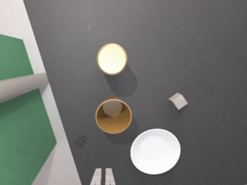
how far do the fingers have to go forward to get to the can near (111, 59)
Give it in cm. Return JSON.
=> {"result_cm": 26}
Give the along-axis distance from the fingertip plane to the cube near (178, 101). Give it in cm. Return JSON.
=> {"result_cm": 35}
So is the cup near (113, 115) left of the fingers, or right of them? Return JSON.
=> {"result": "right"}
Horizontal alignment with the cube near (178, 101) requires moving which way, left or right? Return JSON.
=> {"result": "right"}
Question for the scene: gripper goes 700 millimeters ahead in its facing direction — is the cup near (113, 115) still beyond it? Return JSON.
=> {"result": false}
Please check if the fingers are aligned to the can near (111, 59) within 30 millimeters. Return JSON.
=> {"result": false}
